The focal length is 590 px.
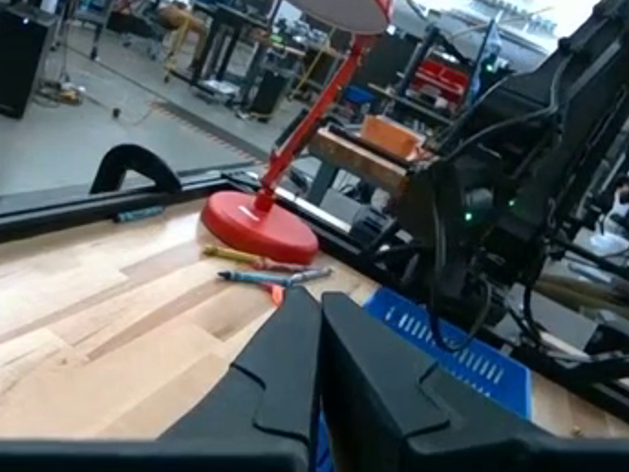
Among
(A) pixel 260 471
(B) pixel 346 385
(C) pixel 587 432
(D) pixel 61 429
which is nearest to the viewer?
(A) pixel 260 471

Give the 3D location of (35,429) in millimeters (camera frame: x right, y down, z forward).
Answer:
(-151, 104, 311)

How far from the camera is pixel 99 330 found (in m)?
0.416

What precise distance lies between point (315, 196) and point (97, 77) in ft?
13.569

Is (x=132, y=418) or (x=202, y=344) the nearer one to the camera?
(x=132, y=418)

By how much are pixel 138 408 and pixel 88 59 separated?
6.087 m

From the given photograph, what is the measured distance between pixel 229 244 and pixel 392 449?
0.613m

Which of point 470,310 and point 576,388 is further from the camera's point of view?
point 576,388

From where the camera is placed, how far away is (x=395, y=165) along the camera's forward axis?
194.4 cm

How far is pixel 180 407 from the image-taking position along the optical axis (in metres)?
0.383

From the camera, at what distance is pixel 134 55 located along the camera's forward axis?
232.17 inches

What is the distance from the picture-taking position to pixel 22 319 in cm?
38.6

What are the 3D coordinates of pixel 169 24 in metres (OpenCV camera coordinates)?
(-1.426, -2.066, 5.633)

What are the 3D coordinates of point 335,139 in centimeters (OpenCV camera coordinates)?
(6.4, -31.3, 192.9)

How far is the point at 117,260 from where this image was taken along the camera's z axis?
1.708ft

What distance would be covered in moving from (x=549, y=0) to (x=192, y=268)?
5371mm

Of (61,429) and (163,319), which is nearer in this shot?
(61,429)

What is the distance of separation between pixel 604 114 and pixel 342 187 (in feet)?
4.133

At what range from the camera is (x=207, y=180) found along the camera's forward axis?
0.796 meters

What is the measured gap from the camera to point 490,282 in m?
0.671

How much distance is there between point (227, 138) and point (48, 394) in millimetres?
5063

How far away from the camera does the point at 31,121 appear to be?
3536mm

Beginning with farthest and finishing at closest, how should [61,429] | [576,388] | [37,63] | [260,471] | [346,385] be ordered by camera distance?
[37,63]
[576,388]
[61,429]
[346,385]
[260,471]
